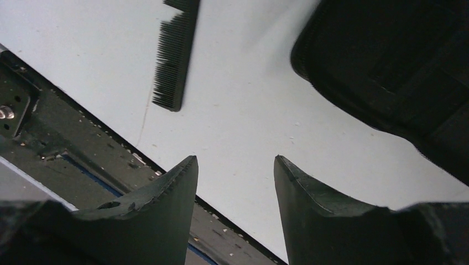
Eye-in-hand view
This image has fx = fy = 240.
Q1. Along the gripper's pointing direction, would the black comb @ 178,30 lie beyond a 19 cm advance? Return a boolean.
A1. False

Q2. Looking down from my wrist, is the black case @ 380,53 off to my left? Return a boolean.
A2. False

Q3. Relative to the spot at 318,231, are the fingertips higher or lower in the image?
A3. Higher

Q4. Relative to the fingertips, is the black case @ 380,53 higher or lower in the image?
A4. Higher

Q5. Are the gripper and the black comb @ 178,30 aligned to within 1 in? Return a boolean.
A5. False

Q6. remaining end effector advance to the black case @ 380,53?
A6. 6.1 cm

